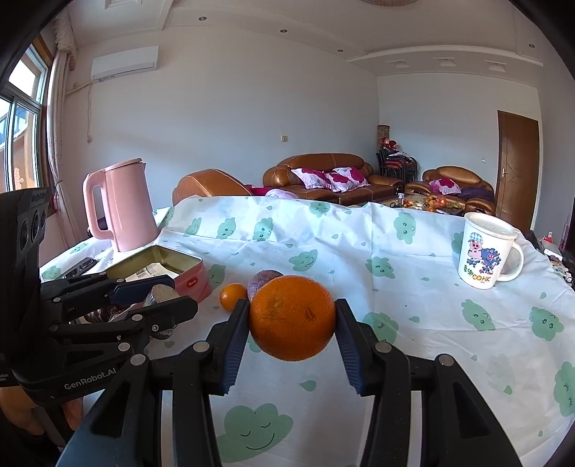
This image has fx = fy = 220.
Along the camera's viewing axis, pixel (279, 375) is 6.7 inches out.
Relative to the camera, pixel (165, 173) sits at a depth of 81.6 inches.
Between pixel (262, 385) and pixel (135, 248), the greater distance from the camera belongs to pixel (135, 248).
